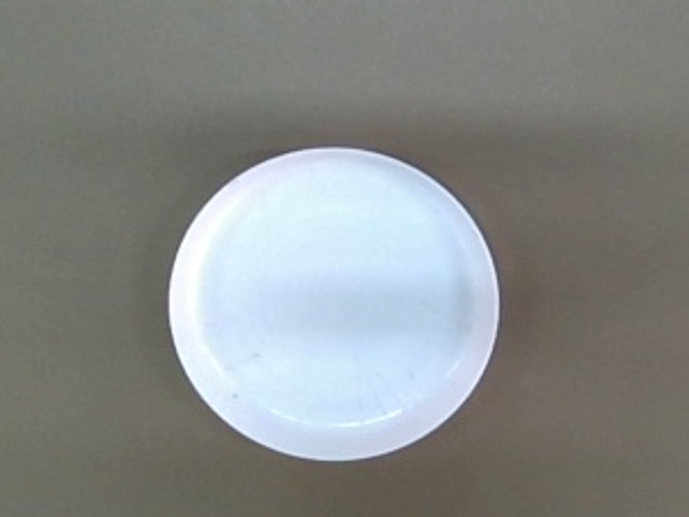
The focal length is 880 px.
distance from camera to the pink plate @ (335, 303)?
50.9 centimeters.
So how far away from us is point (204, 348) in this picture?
51.4 centimeters.
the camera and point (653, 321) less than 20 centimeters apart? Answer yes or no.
No.
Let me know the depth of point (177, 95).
48.6 centimeters.
